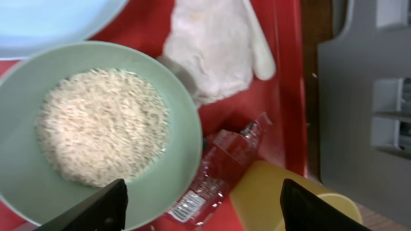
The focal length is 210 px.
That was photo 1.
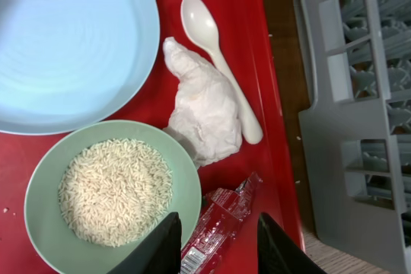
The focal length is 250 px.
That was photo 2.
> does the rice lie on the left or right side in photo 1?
Left
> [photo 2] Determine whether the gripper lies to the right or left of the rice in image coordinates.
Right
